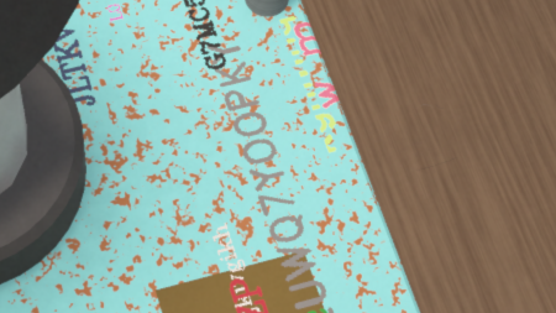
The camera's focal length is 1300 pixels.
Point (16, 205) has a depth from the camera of 556mm.
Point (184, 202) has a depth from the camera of 602mm.
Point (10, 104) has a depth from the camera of 513mm.
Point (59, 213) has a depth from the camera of 560mm.
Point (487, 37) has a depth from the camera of 1410mm.
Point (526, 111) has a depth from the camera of 1375mm.
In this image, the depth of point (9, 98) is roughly 508mm.
